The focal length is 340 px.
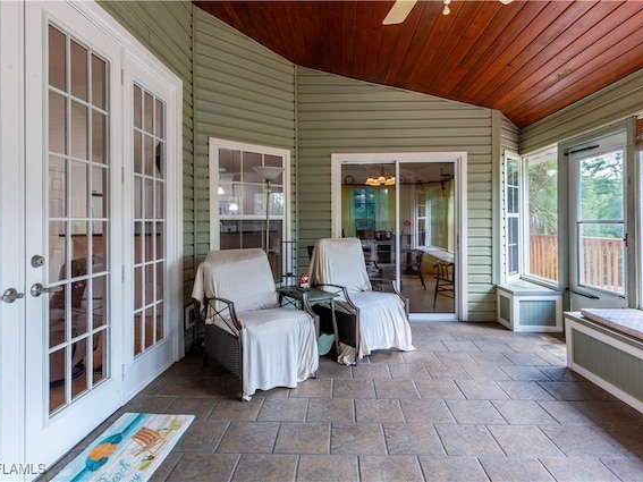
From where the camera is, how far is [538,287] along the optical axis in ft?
13.5

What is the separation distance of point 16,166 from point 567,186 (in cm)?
484

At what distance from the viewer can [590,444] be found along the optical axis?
6.22 feet

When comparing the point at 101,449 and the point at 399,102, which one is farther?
the point at 399,102

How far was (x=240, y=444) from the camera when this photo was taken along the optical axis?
1966mm

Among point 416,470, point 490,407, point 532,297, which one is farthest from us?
point 532,297

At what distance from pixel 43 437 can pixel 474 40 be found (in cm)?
418

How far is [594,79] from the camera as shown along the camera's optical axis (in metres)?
3.16

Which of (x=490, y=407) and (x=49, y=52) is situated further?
(x=490, y=407)

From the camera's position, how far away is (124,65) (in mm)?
2410

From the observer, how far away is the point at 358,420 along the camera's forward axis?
2.19m

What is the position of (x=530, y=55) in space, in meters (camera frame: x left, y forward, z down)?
(-1.91, 3.04, -1.70)

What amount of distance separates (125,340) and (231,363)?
76 centimetres

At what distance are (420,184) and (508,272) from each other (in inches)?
66.7

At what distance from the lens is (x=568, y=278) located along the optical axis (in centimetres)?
389

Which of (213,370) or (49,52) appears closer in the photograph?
(49,52)

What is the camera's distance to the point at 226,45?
3.66 meters

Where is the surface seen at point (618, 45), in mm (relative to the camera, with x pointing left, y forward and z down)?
(-2351, 2620, -1541)

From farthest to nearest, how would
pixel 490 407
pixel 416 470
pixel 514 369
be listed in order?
pixel 514 369
pixel 490 407
pixel 416 470

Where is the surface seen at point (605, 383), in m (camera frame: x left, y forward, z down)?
(-2.15, 2.51, 1.08)

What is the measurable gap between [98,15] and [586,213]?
184 inches

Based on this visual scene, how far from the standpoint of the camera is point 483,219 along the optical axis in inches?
173

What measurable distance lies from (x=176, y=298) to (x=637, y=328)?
3636 mm
